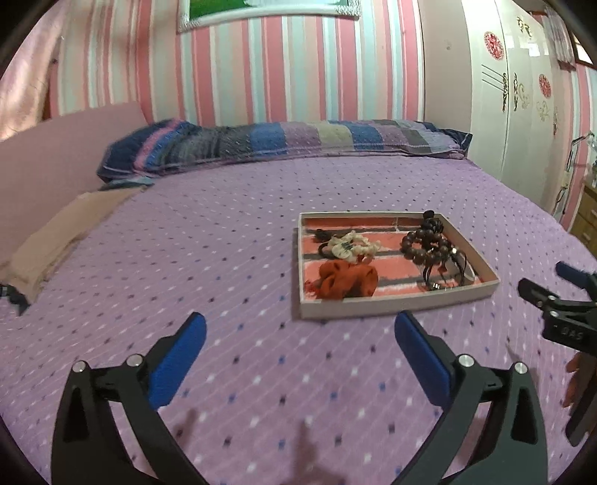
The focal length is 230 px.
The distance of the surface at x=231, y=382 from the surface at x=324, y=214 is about 0.358 metres.
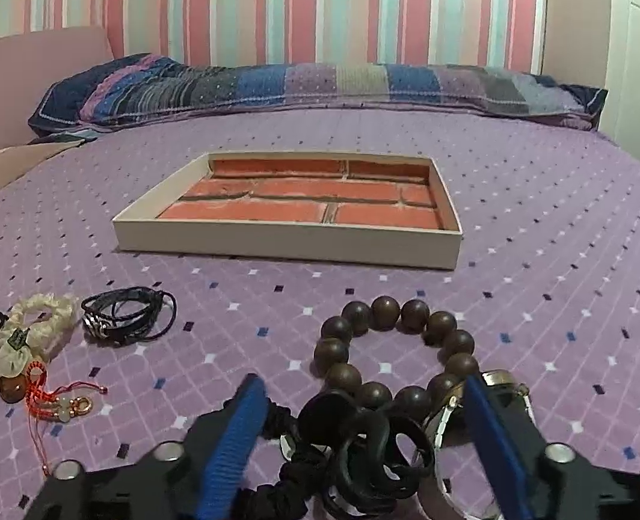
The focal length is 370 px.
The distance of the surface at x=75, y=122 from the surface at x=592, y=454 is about 1.679 metres.
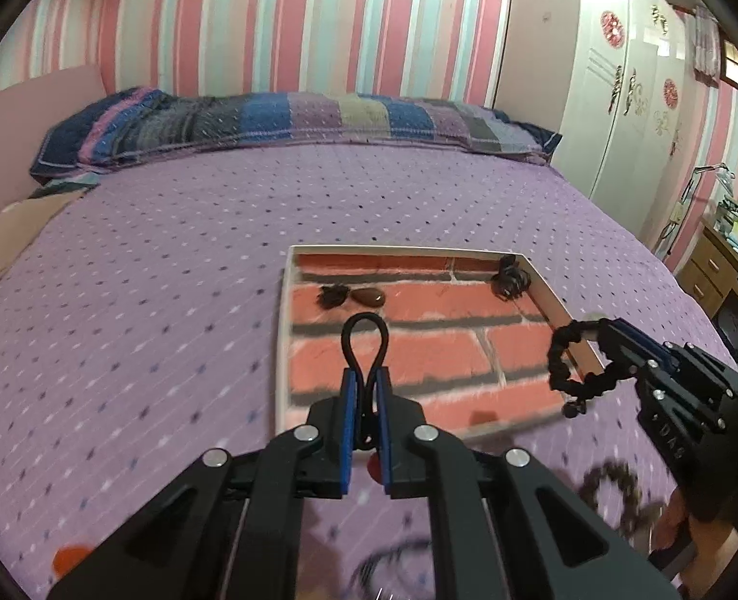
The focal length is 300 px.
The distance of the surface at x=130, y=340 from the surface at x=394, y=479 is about 0.328 metres.
